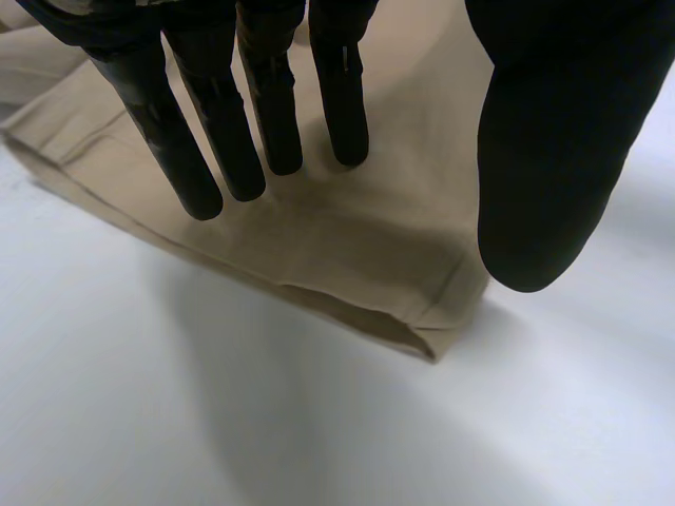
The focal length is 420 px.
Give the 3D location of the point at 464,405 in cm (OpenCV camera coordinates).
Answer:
(3.8, 4.5, 12.5)

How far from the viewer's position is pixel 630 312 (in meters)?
0.130

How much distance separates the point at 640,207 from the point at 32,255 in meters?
0.248

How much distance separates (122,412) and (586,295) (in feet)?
0.517

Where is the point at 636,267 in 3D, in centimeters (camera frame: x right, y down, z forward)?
(9.9, 0.4, 13.7)

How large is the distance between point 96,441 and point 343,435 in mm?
80

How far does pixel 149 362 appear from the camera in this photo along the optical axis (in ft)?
0.475

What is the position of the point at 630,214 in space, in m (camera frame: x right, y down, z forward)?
(0.105, -0.015, 0.148)

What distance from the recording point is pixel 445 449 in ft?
0.392

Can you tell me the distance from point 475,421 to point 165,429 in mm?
96

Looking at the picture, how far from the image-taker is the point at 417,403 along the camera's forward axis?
126 mm

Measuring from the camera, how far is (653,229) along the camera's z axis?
143mm

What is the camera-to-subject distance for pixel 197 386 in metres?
0.138

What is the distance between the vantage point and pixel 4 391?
147 mm

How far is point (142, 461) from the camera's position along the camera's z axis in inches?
5.01

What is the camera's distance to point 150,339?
0.491ft

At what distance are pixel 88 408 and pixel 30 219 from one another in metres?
0.107

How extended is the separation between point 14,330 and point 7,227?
6.0 centimetres
